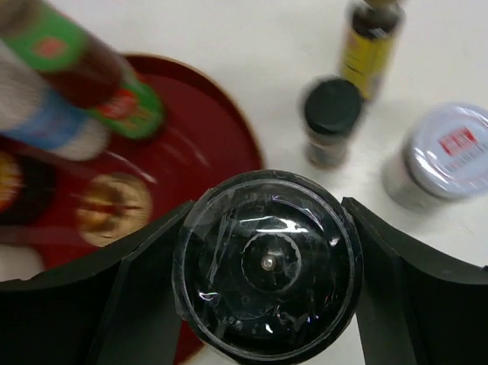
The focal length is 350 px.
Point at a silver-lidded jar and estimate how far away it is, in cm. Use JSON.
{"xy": [455, 155], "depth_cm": 21.2}
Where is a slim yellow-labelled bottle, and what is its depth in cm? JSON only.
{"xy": [371, 42], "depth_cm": 23.5}
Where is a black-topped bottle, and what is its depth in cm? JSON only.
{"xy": [267, 269], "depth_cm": 10.9}
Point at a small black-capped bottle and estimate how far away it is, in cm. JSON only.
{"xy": [331, 120], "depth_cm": 21.4}
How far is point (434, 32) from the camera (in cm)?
34.1
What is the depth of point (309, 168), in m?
0.32
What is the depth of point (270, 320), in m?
0.11
